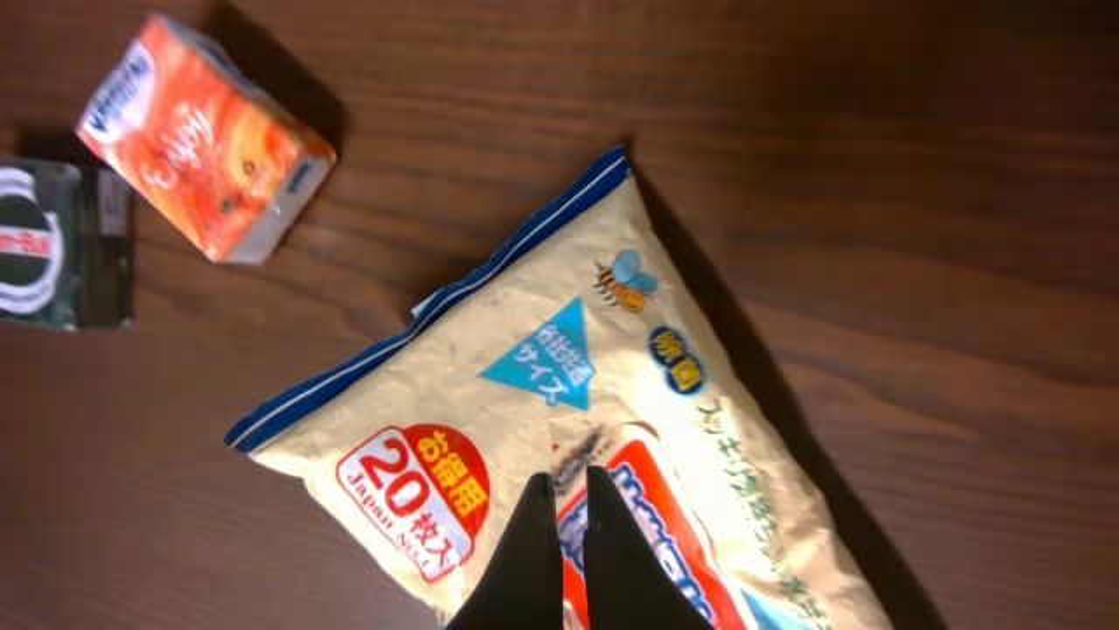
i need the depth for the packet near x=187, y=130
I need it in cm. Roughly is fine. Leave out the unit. 18
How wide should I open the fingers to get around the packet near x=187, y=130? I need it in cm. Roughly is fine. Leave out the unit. 5
